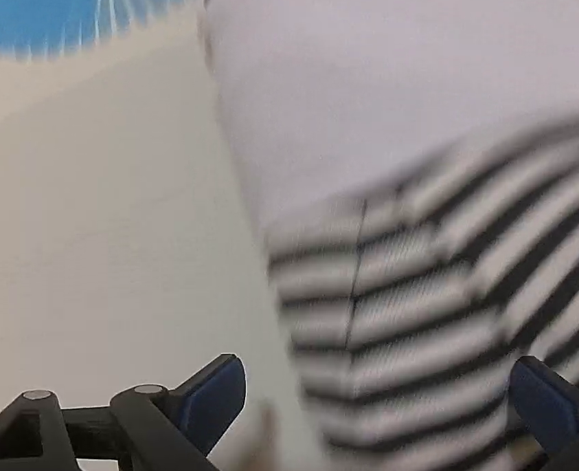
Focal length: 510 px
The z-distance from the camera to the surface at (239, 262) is 25 centimetres.
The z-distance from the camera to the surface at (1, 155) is 29 centimetres.
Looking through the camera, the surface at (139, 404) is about 10 centimetres away.
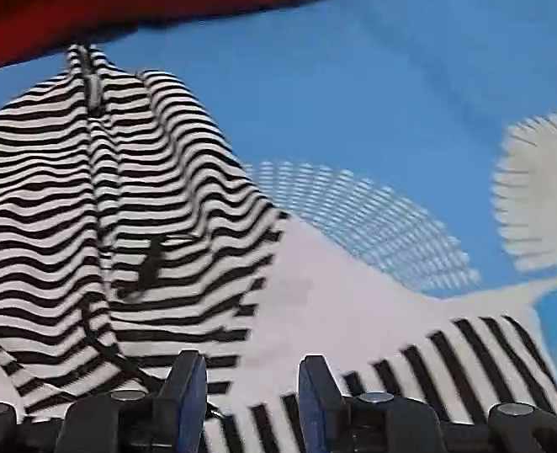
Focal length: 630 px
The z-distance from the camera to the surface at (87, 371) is 32 centimetres.
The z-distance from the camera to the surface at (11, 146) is 48 centimetres.
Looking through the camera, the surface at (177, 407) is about 10 centimetres away.
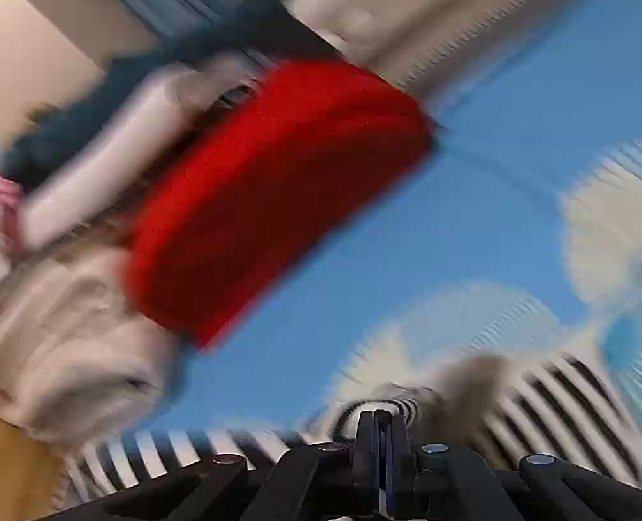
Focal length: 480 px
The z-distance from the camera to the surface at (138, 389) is 88 centimetres.
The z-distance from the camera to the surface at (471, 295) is 45 centimetres.
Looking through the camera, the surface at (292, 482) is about 8 centimetres away.
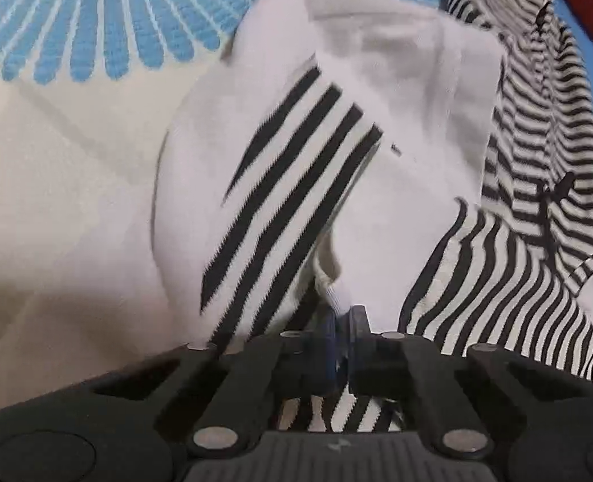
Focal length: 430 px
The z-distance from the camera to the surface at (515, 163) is 26 centimetres.
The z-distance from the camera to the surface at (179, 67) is 18 centimetres.
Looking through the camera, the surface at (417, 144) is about 23 centimetres away.
